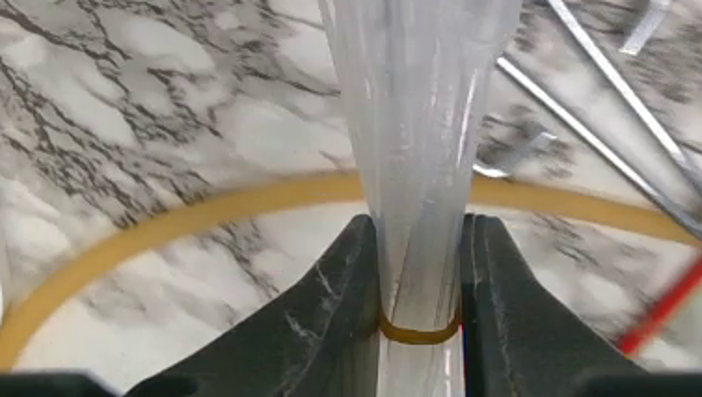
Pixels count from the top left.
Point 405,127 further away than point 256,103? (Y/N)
N
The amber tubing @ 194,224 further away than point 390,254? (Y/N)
Y
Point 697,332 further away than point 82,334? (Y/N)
Y
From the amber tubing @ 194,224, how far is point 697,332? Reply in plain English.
The distance is about 6.8 in.
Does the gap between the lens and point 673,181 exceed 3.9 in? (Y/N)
Y
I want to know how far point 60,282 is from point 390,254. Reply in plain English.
I'd say 4.3 in.
